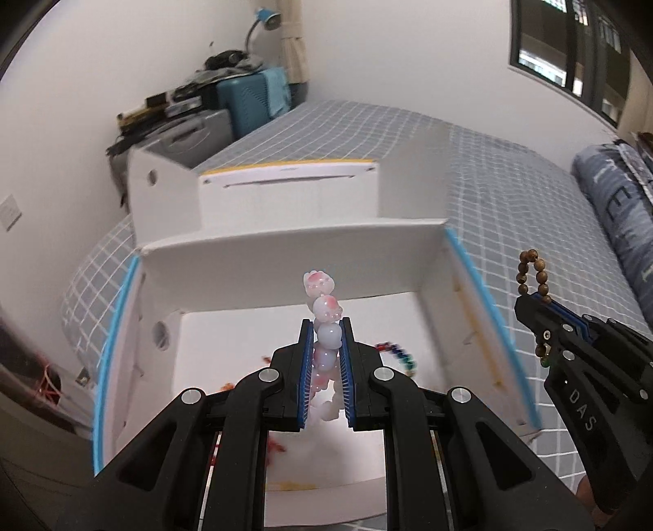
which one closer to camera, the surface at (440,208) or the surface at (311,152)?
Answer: the surface at (440,208)
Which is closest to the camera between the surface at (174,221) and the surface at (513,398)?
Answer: the surface at (513,398)
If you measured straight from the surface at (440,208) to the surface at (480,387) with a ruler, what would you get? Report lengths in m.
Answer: 0.196 meters
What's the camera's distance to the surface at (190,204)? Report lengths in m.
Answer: 0.368 meters
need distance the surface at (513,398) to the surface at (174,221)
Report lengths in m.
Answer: 0.431 meters
